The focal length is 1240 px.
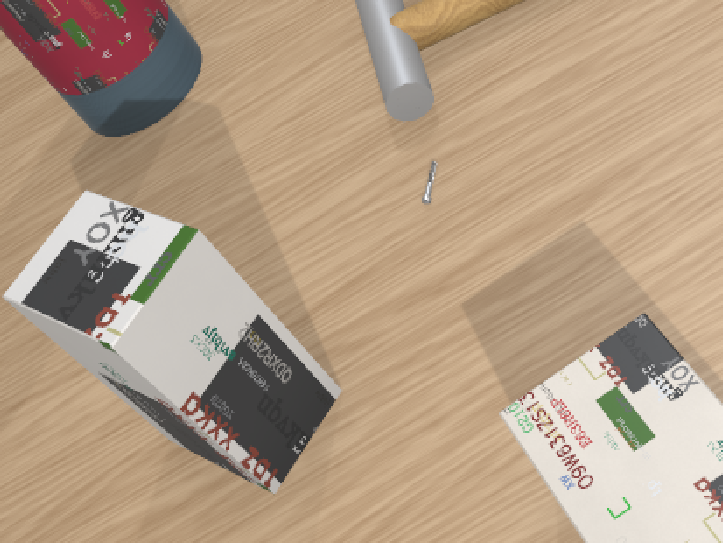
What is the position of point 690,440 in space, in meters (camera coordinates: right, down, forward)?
(0.113, 0.058, 0.421)

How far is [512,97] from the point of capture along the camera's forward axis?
65.6 cm

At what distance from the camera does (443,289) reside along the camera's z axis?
60.1cm

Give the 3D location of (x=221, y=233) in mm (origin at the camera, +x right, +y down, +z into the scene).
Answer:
(-77, -21, 693)

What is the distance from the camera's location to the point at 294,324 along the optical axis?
0.630 metres

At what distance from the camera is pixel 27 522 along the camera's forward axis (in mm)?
632

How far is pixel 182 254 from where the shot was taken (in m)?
0.495

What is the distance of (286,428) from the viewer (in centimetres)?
56.8

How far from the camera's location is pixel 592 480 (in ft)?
1.408

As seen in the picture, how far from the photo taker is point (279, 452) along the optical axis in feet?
1.867

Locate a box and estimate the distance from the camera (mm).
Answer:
(695,524), 404 mm
